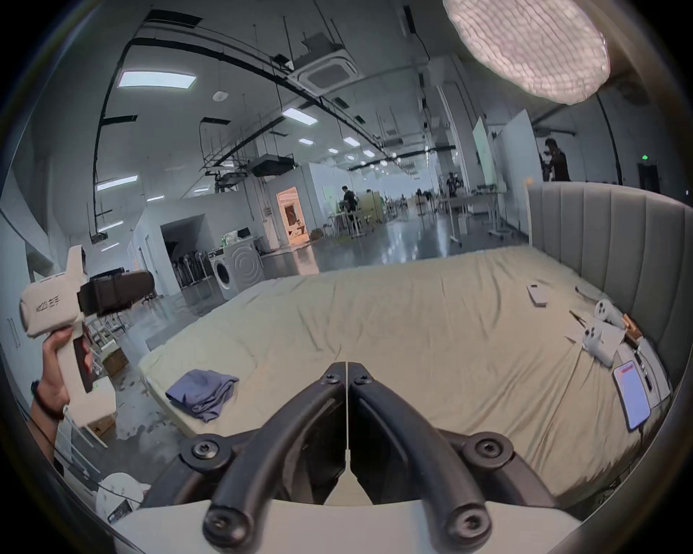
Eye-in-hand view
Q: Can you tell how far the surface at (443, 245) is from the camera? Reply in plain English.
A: The surface at (443, 245) has a depth from the camera of 3.086 meters.
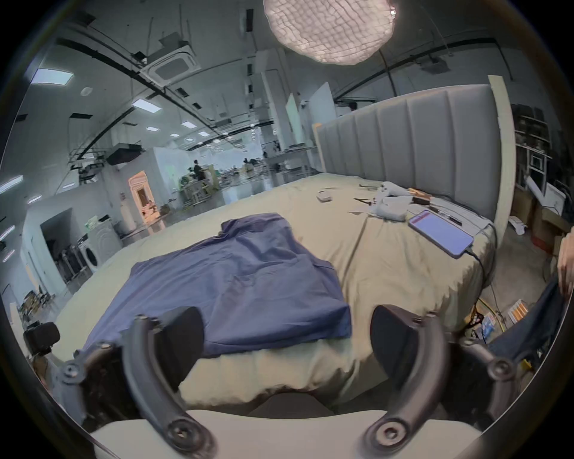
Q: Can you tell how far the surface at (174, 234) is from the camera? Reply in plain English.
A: The surface at (174, 234) has a depth from the camera of 0.808 meters.
